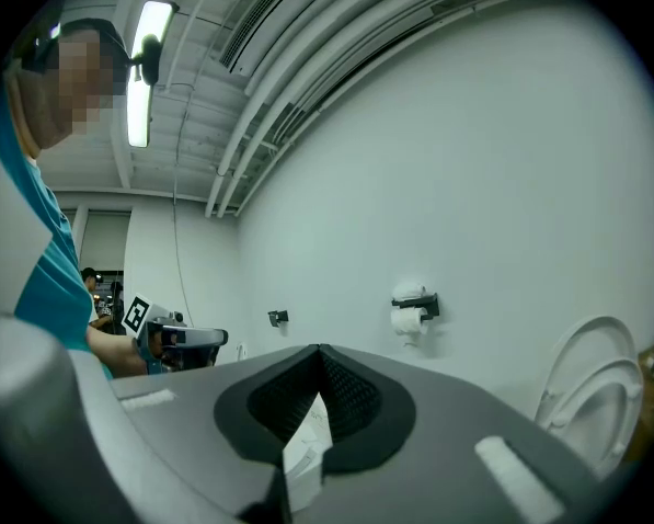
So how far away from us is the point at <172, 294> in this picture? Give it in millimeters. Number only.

1534

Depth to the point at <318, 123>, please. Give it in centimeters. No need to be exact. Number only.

114

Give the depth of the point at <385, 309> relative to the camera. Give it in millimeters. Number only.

759

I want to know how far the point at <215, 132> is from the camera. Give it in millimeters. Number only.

1250

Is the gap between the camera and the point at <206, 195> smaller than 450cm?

Yes.

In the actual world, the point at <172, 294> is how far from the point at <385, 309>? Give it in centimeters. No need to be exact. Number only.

228

